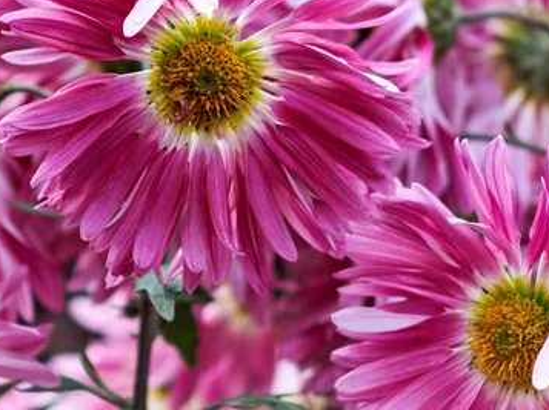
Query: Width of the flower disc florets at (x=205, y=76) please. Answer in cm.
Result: Somewhere near 1.7 cm.
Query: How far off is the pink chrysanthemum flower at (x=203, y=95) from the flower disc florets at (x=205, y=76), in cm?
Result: I'd say 0.4 cm.
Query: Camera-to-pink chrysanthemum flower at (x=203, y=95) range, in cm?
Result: The pink chrysanthemum flower at (x=203, y=95) sits about 30.0 cm away.
